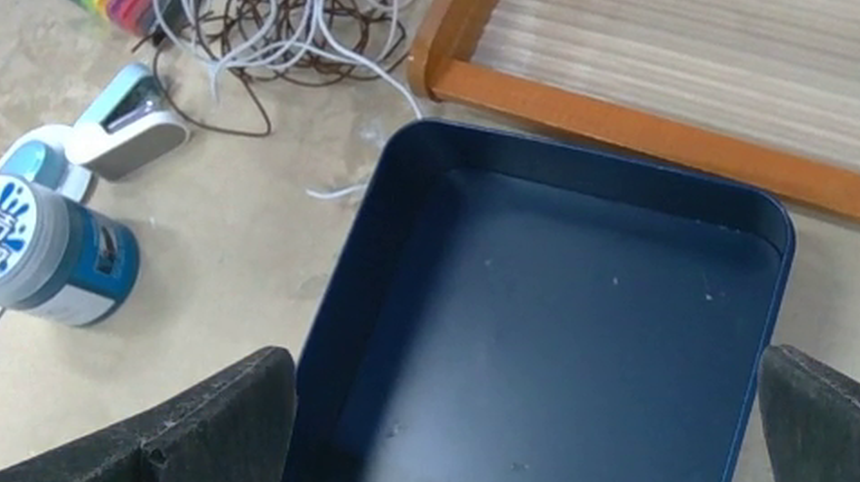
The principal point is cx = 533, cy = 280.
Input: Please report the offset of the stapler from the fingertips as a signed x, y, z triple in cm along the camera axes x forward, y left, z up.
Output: (29.0, 22.9, 10.3)
